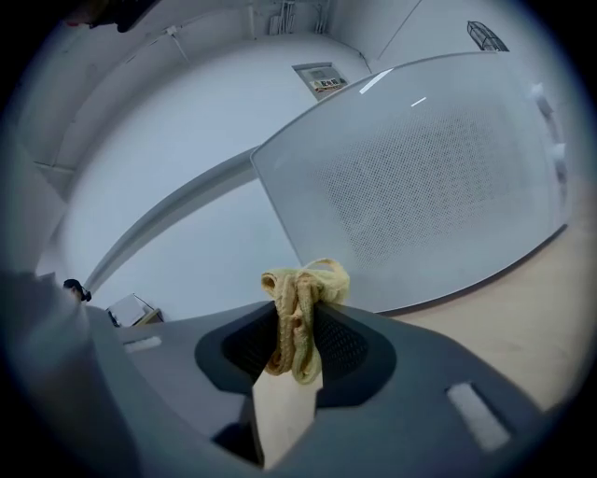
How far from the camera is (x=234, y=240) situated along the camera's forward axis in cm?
104.7

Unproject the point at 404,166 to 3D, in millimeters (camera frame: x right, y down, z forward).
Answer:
(95, -60, 103)

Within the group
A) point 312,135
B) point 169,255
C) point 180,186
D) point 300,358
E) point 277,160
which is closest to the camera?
point 300,358

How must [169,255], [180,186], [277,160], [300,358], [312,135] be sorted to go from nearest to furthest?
[300,358]
[312,135]
[277,160]
[180,186]
[169,255]

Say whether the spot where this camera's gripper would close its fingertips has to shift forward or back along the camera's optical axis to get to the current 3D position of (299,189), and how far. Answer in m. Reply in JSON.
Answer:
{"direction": "forward", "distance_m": 0.042}

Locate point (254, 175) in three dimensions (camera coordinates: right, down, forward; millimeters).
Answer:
(-349, -449, 1030)

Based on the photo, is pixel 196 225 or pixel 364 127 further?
pixel 196 225

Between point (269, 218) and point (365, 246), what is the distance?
3.233 feet

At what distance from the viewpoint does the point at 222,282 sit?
1.06m

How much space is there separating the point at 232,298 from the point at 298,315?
4.062 ft

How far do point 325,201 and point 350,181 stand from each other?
1.25 inches

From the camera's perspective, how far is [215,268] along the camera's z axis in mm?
1041

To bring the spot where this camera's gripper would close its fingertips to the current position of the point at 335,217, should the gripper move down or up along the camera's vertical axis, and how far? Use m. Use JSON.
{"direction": "up", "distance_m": 0.070}

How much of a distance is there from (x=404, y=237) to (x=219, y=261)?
1207 mm

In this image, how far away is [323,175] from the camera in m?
0.14

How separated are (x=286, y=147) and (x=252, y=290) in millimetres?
1173

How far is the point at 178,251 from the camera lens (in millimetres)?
990

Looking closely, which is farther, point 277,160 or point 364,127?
point 277,160

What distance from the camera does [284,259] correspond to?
110.8 centimetres

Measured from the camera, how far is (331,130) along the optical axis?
0.12 m

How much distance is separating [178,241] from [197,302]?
1.885 feet

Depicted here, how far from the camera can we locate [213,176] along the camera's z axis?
95.4 centimetres

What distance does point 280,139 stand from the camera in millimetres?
138

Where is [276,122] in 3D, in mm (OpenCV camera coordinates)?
(-164, -811, 873)

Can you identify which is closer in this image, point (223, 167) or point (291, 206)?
point (291, 206)

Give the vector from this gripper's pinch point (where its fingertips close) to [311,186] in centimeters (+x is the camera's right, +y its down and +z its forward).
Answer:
(2.0, -10.2, 3.6)

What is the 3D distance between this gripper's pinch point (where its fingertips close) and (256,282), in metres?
1.10
